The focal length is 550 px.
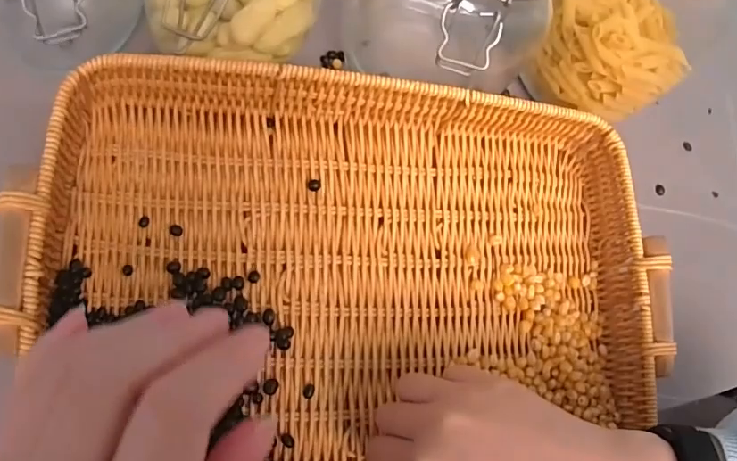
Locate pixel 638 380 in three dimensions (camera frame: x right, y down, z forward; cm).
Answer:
(16.9, 9.5, 30.7)

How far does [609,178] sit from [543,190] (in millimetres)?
48

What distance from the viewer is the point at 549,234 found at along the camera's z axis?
355 millimetres

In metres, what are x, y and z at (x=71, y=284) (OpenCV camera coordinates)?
(-0.154, 0.029, 0.256)

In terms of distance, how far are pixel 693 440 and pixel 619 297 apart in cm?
14.5

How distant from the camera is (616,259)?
0.340 m

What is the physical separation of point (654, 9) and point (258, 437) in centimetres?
37.4

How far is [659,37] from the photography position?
1.070 feet

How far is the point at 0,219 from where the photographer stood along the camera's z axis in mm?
211

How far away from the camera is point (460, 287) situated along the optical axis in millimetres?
326

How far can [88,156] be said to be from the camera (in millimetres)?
284

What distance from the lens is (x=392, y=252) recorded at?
32.0 cm

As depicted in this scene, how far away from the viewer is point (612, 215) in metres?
0.346

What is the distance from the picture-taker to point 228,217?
29.8 cm

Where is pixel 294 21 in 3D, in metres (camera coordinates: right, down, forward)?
(-0.042, -0.117, 0.292)

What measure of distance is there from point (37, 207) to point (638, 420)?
0.356m
